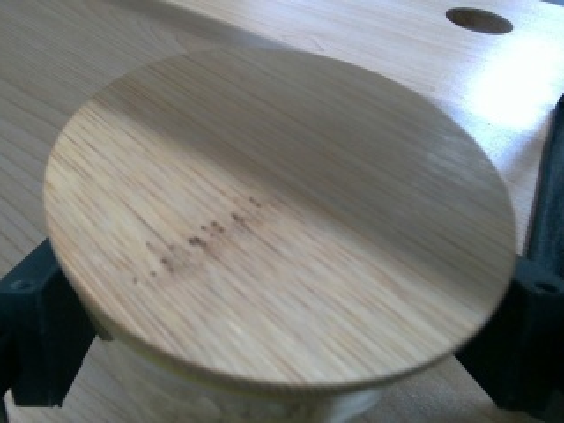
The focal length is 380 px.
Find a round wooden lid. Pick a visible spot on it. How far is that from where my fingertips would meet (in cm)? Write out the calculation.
Where the fingertips would meet: pixel (256, 233), depth ≈ 11.2 cm
Round wooden lid: pixel (281, 212), depth ≈ 5.1 cm
Forward = object depth - fingertip depth = 5.1 - 11.2 = -6.1 cm
Right of the fingertips ≈ -0.2 cm
Down from the fingertips ≈ -0.6 cm
Straight-line distance = √(forward² + right² + down²) = √((-6.1)² + (-0.2)² + (-0.6)²) = 6.1 cm
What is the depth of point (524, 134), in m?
0.21
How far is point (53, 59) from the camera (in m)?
0.23
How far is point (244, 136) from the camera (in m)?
0.06
